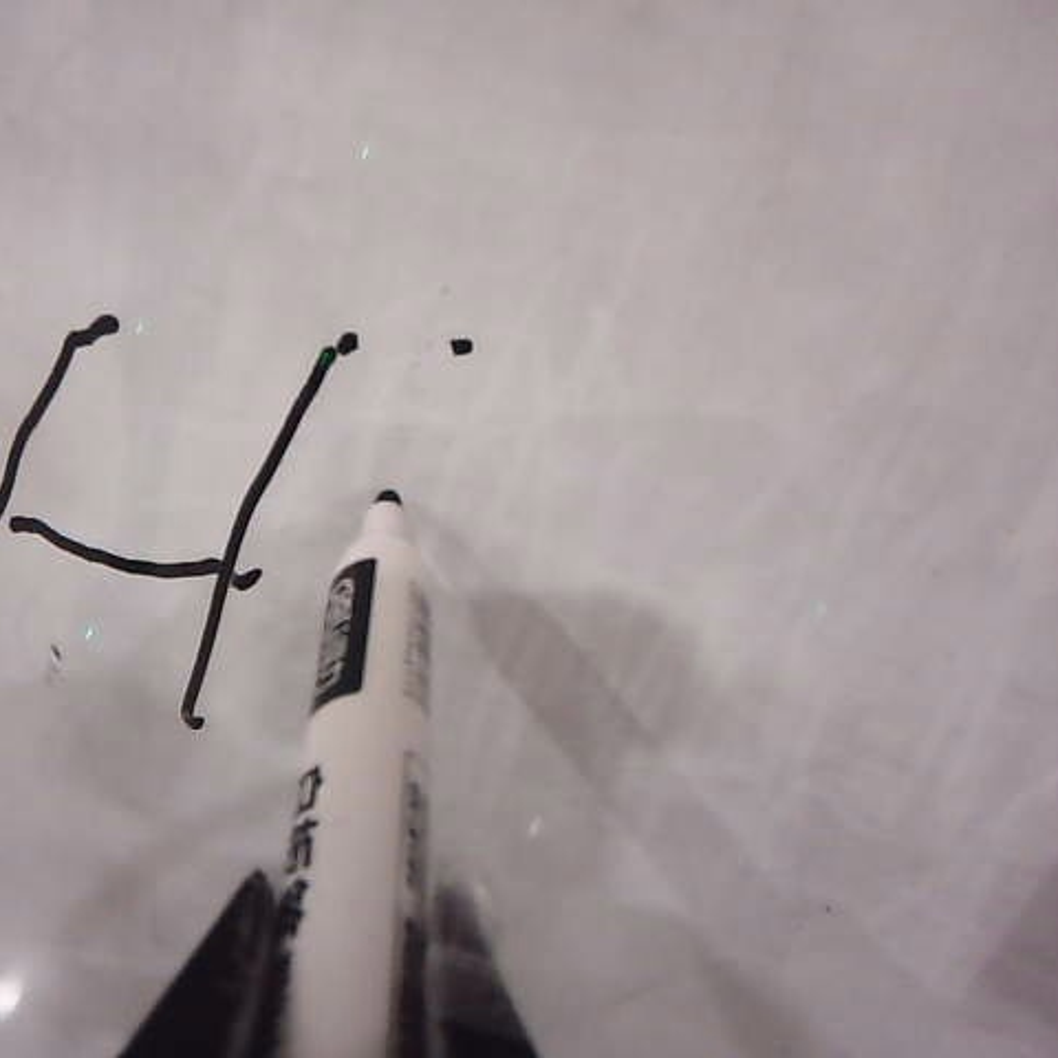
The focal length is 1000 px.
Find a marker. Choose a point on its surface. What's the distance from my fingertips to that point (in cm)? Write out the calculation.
Where the fingertips would meet: pixel (340, 916), depth ≈ 9.6 cm
Marker: pixel (349, 924), depth ≈ 9.1 cm
Forward = object depth − fingertip depth = 9.1 − 9.6 = -0.5 cm
Right of the fingertips ≈ 0.1 cm
Down from the fingertips ≈ -0.1 cm
Distance = √(forward² + right² + down²) = √((-0.5)² + 0.1² + (-0.1)²) = 0.5 cm
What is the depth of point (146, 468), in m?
0.186
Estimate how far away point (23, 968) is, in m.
0.234
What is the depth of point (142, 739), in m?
0.205
